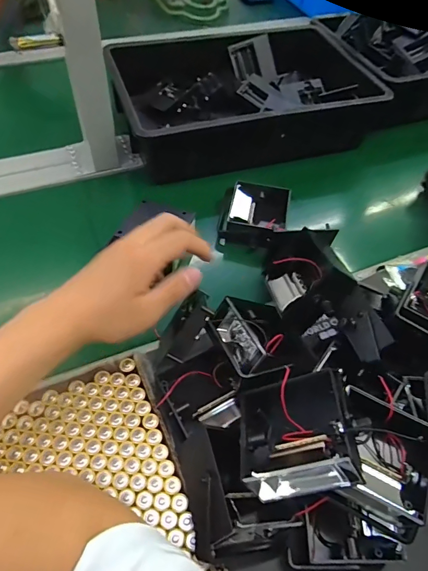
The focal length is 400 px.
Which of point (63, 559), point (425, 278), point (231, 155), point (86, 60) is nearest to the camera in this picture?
point (63, 559)

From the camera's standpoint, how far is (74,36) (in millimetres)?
480

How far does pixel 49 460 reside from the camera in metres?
0.334

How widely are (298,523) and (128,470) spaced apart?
0.478 feet

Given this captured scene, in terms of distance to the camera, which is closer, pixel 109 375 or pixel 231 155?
pixel 109 375

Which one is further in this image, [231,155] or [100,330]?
[231,155]

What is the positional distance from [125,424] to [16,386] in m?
0.102

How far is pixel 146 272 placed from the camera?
33.8cm

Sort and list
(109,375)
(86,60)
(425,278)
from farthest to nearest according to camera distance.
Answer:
(86,60) → (425,278) → (109,375)

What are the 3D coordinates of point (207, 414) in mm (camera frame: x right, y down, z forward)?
(-6, 126, 391)

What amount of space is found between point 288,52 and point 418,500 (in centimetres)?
77.7

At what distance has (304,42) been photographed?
2.514 feet

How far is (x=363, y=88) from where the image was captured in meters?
0.653

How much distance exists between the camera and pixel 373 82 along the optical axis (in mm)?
659

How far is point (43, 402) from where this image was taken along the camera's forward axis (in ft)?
1.183

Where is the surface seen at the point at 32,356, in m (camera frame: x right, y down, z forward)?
(-0.133, 0.052, 0.293)

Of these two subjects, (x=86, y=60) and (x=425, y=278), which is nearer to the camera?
(x=425, y=278)

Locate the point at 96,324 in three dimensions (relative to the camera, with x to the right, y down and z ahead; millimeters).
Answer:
(-93, 31, 317)

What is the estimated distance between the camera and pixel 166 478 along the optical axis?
0.331 meters

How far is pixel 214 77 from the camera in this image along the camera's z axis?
0.737 metres

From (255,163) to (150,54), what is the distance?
1.020 feet

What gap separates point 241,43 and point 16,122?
534 mm

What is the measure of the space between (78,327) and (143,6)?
1.032 metres
